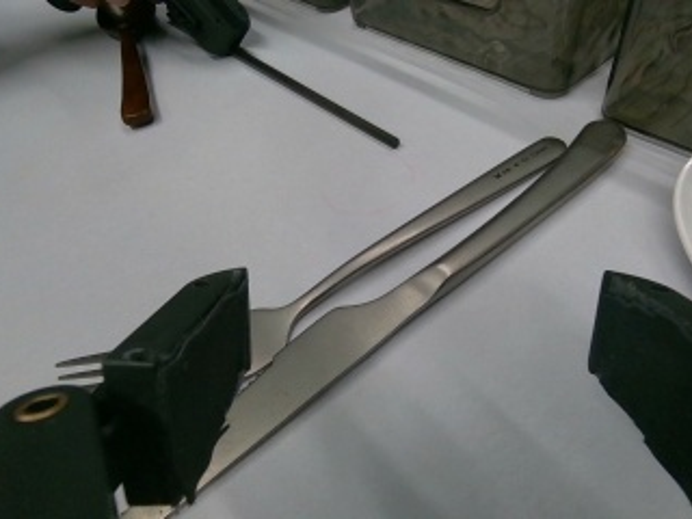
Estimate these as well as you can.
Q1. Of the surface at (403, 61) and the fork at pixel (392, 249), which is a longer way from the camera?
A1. the surface at (403, 61)

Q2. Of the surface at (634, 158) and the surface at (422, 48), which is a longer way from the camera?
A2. the surface at (422, 48)

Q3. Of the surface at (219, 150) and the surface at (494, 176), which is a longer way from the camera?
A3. the surface at (219, 150)

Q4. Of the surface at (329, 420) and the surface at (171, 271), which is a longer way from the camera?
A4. the surface at (171, 271)

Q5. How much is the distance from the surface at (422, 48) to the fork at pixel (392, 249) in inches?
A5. 5.8 inches

